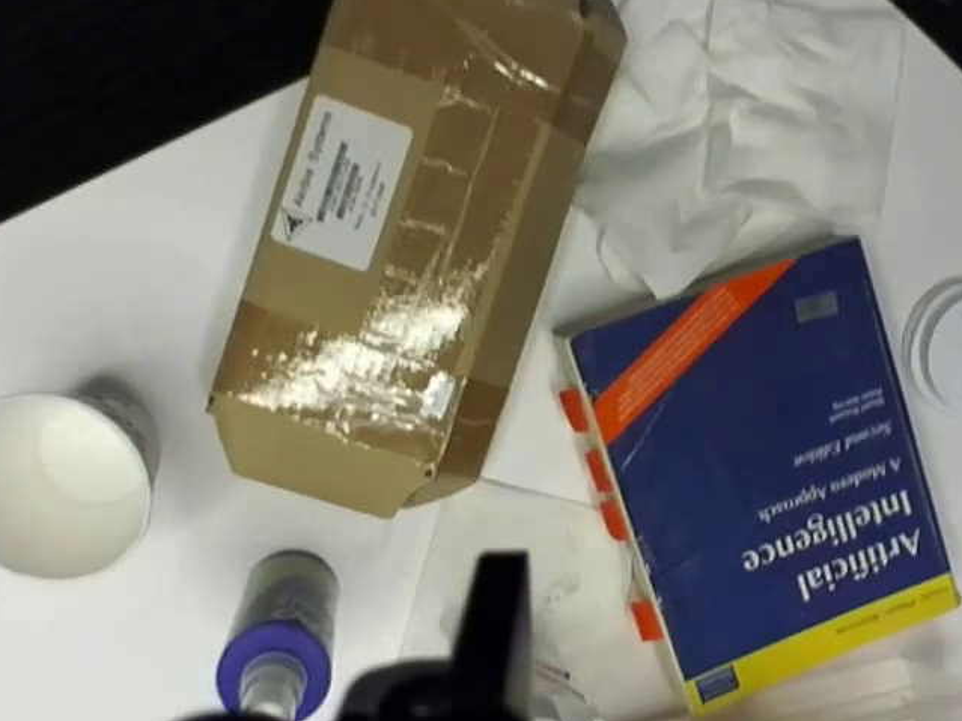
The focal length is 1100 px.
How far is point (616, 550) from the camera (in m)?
0.683
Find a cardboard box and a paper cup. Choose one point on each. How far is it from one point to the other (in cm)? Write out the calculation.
Cardboard box: pixel (470, 44), depth ≈ 56.2 cm
Paper cup: pixel (48, 458), depth ≈ 58.9 cm
Gap across the image ≈ 31.0 cm
Depth gap = 58.9 - 56.2 = 2.7 cm
Straight-line distance = sqrt(gap across the image^2 + depth gap^2) = sqrt(31.0^2 + 2.7^2) = 31.1 cm
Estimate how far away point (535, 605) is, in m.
0.679
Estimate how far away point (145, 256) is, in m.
0.587
